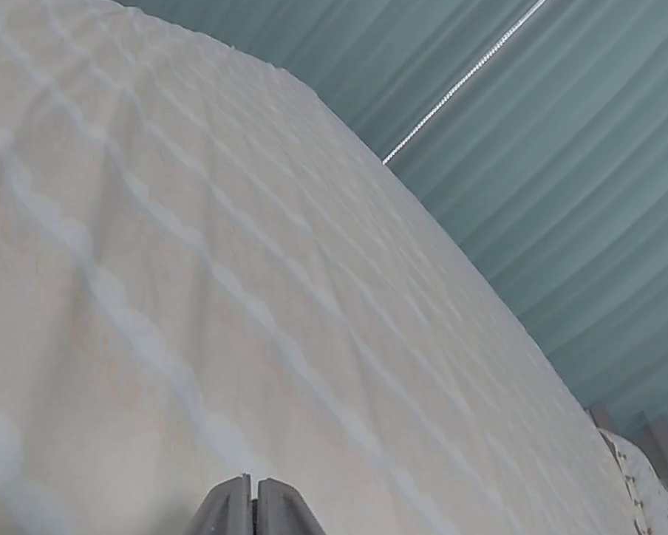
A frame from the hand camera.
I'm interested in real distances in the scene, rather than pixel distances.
- range the point at column 15, row 318 to the point at column 22, row 394: 1.2 in
- point-to-point distance the point at column 169, row 165–the point at column 210, row 347: 5.8 in
- closest between the point at column 554, row 332 and the point at column 169, row 165: the point at column 169, row 165
- direct distance the point at column 59, row 179–the point at column 400, row 188: 36.6 in
- the point at column 400, row 188 camera distance: 40.2 in
- sensor-to-point at column 210, row 347 distance: 6.7 in
- the point at column 59, row 179 depth from viewpoint: 6.4 in
- depth to the point at column 15, row 318: 4.1 in
